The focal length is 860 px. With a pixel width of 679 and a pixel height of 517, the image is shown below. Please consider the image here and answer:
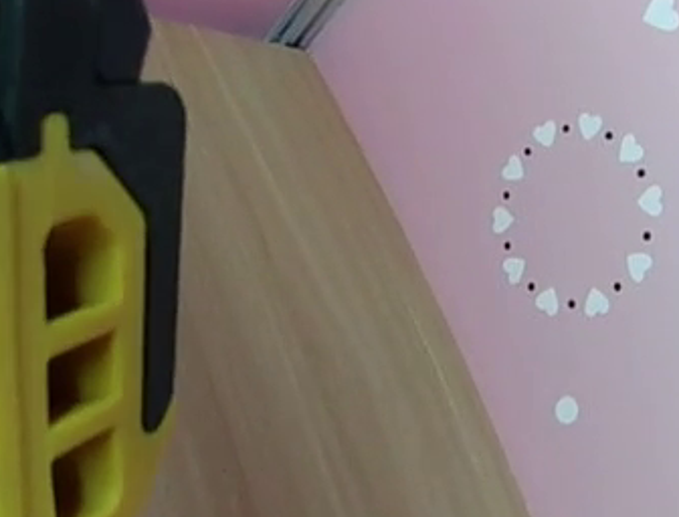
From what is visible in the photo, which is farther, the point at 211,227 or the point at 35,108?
the point at 211,227

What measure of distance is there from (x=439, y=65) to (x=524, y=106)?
113 millimetres

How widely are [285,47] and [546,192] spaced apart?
0.345 metres

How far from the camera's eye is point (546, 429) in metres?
0.700

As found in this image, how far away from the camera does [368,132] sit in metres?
0.882

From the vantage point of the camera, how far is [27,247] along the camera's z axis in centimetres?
7.5

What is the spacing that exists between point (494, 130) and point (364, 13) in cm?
22.8

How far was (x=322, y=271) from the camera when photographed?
707mm

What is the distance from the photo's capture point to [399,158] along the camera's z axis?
2.784ft

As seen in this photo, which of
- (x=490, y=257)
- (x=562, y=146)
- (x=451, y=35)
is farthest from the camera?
(x=451, y=35)

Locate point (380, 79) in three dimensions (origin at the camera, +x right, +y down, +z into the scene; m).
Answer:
(0.047, -0.185, 0.874)

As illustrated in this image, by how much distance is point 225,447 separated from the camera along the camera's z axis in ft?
1.758

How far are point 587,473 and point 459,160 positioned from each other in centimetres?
30.7

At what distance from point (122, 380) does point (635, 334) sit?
0.620 metres

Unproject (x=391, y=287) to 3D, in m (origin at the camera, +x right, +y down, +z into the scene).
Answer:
(0.046, 0.025, 0.755)

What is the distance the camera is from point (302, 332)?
64.7 centimetres

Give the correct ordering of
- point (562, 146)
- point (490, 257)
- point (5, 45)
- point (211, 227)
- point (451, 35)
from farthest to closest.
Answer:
point (451, 35) > point (490, 257) > point (562, 146) > point (211, 227) > point (5, 45)

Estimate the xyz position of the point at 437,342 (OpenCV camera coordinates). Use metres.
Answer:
(0.088, 0.073, 0.749)

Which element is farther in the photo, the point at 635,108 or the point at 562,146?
the point at 562,146

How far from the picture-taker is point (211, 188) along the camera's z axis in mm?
684

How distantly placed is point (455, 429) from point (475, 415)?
0.036m

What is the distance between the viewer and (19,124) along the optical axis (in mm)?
74

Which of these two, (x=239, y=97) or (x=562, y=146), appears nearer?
(x=562, y=146)
